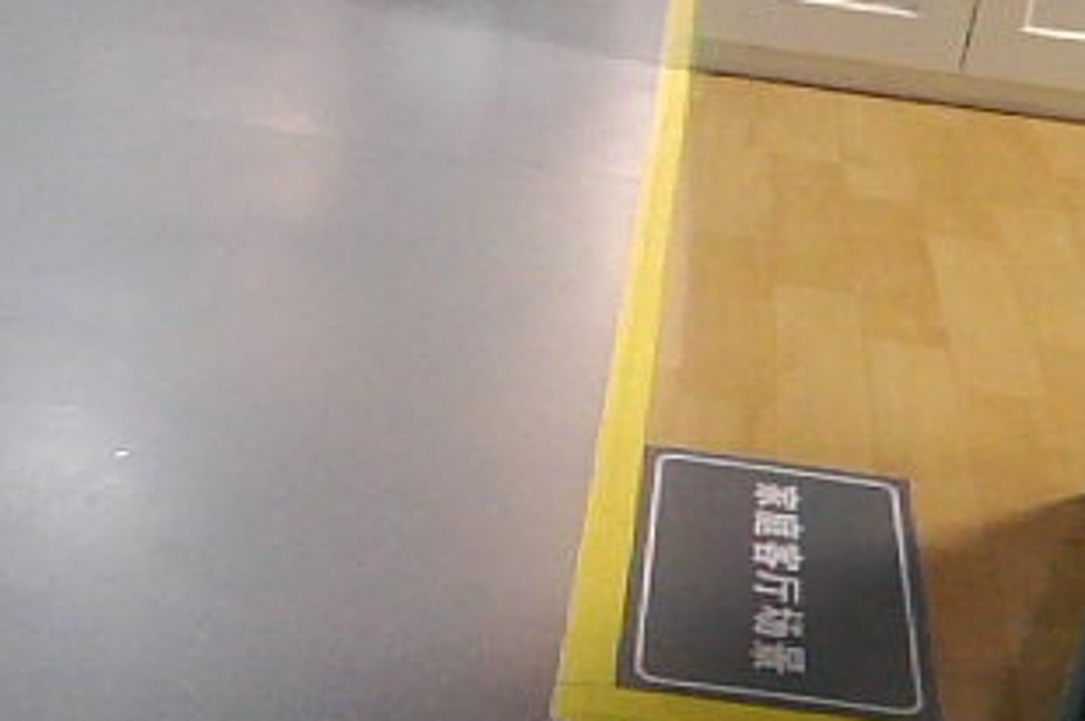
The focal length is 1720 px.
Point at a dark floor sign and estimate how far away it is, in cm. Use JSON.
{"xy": [778, 589], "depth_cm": 177.5}
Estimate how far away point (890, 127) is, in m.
3.025
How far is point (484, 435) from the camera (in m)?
1.970
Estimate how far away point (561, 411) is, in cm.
203.6
